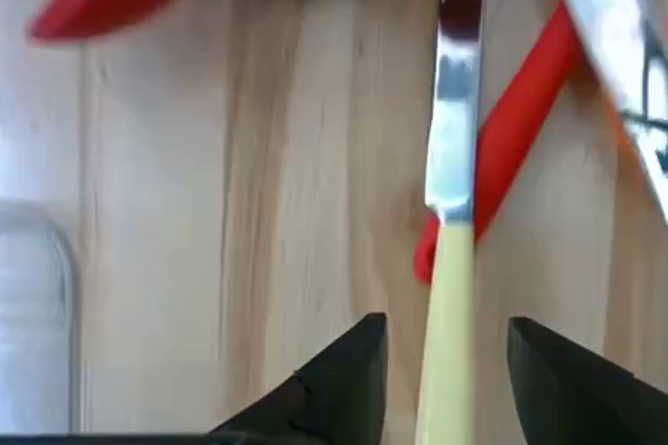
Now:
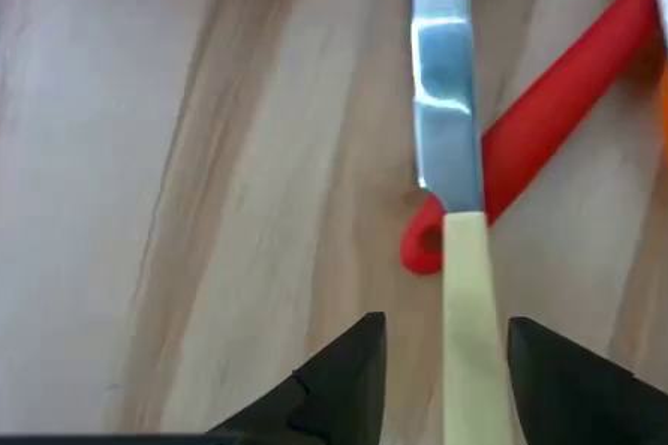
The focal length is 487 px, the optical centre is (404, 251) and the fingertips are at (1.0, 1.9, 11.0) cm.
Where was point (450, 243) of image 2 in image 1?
[438, 254]
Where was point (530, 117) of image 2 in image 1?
[503, 128]
